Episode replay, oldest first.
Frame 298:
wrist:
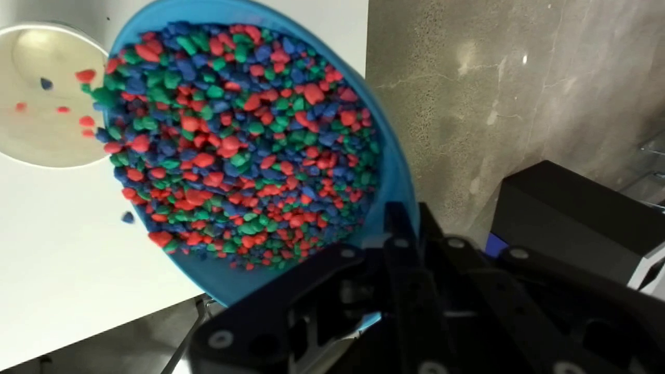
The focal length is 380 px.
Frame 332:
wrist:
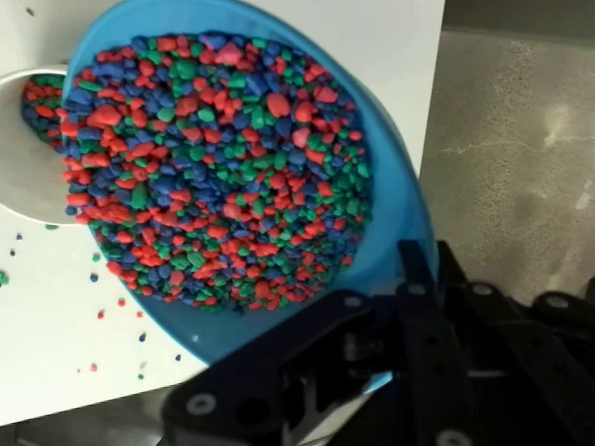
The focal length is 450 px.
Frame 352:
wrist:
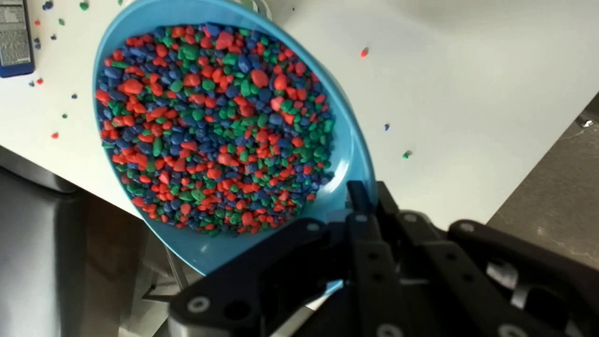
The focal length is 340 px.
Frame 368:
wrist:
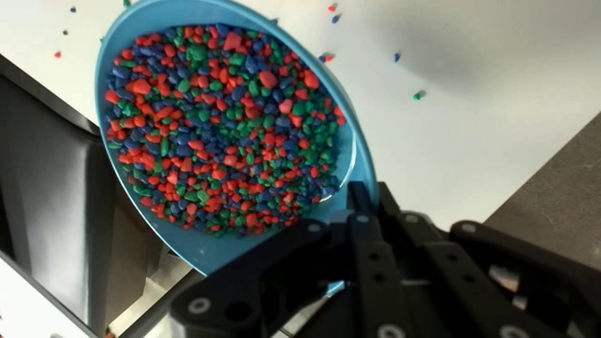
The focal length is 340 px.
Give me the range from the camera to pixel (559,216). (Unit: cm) 100.7cm
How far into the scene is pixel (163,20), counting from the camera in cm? 16.6cm
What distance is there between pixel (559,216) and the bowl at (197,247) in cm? 113.4cm
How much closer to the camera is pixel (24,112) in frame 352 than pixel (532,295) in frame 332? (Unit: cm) 149.8cm
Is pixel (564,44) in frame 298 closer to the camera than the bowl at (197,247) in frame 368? no
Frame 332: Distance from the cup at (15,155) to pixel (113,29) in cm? 15.4cm
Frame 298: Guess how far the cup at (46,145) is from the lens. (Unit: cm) 25.2cm
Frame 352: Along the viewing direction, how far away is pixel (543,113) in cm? 29.2cm
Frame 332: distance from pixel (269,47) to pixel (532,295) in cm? 212.2cm
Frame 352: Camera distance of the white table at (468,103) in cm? 30.5cm
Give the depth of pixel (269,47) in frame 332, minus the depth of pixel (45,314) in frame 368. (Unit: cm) -77.2cm
